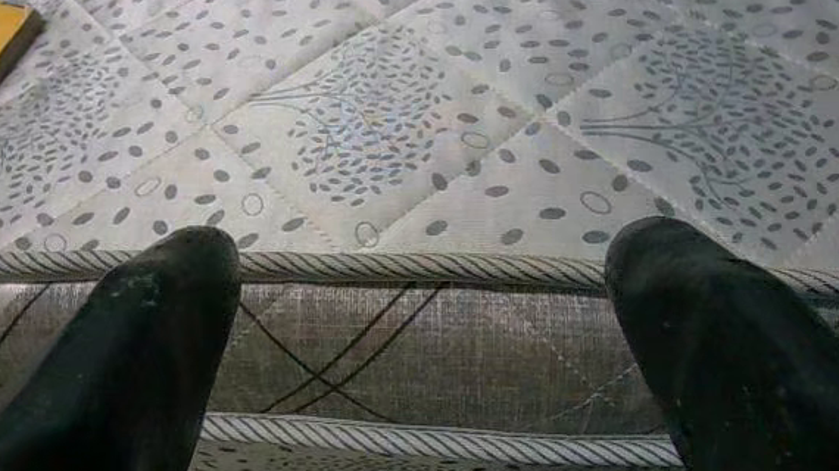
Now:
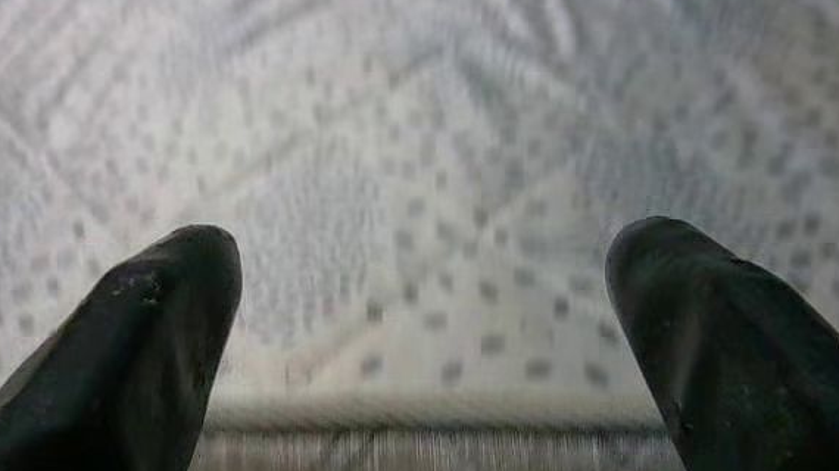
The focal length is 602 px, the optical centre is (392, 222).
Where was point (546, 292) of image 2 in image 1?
[606, 168]
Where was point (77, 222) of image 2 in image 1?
[154, 98]
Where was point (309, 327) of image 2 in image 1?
[377, 191]
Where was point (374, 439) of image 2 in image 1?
[438, 288]
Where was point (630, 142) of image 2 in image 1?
[698, 33]
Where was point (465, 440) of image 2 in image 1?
[523, 293]
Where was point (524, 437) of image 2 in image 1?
[578, 294]
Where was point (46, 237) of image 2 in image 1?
[126, 109]
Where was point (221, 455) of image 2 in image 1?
[297, 298]
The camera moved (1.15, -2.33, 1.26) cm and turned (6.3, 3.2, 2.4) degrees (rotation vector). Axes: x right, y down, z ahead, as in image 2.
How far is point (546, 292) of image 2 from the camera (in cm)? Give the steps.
Match in image 1: (606, 168)
Lens distortion: small
Corrected for the turn = (606, 168) rotated by (-6.3, -3.2, -2.4) degrees = (567, 227)
Disparity in y = 227 - 292 = -65 px
Pixels from centre = 227 - 222 = 5 px
Depth = (focal length * move down - pixels from centre * move ahead) / disparity = (602 * (-2.33) - 5 * 1.26) / (-65) = (-1402.66 - 6.3) / (-65) = -1408.96 / (-65) = 21.7 cm
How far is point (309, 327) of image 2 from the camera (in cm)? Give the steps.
Match in image 1: (377, 191)
Lens distortion: small
Corrected for the turn = (377, 191) rotated by (-6.3, -3.2, -2.4) degrees = (343, 259)
Disparity in y = 259 - 327 = -68 px
Pixels from centre = 259 - 222 = 37 px
Depth = (focal length * move down - pixels from centre * move ahead) / disparity = (602 * (-2.33) - 37 * 1.26) / (-68) = (-1402.66 - 46.62) / (-68) = -1449.28 / (-68) = 21.3 cm
